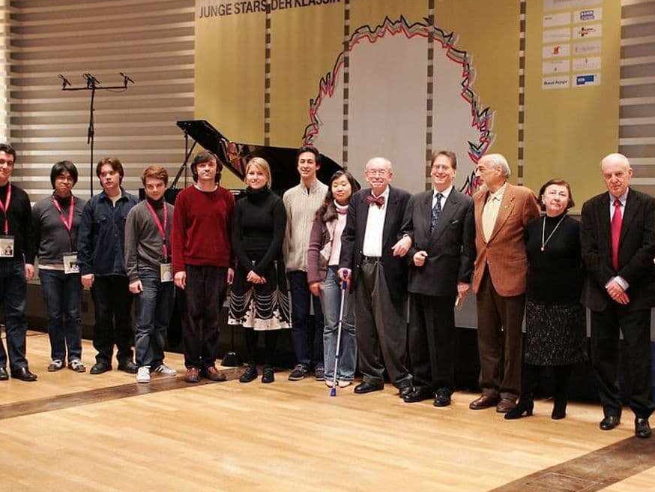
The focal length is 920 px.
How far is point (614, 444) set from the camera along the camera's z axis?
465cm

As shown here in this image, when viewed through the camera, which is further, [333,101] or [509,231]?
[333,101]

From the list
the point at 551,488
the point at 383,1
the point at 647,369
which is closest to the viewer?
the point at 551,488

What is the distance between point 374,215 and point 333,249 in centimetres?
41

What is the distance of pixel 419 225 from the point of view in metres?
5.67

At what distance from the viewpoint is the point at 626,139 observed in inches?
313

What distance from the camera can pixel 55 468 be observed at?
4271 millimetres

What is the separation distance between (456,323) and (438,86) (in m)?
3.46

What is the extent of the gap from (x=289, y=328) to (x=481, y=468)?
8.31ft

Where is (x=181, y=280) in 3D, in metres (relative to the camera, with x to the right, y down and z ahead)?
(-0.98, 0.24, 6.23)

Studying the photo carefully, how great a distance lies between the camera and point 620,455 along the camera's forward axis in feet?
14.5

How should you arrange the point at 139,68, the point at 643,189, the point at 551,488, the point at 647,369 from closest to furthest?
1. the point at 551,488
2. the point at 647,369
3. the point at 643,189
4. the point at 139,68

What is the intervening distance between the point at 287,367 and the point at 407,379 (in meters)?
1.33

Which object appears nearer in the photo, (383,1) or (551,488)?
(551,488)

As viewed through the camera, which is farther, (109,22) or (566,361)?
(109,22)

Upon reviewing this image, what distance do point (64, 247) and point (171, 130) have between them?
15.1ft

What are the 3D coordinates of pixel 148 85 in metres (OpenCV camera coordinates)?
(-2.16, -1.93, 11.18)

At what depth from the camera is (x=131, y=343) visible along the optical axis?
7.08m

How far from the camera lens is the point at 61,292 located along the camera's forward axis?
22.2 ft

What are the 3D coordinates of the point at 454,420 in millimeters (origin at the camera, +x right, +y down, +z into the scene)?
(725, 994, 5218)

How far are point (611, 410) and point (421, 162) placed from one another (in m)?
4.67

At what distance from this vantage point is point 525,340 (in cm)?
518

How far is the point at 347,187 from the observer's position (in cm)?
608
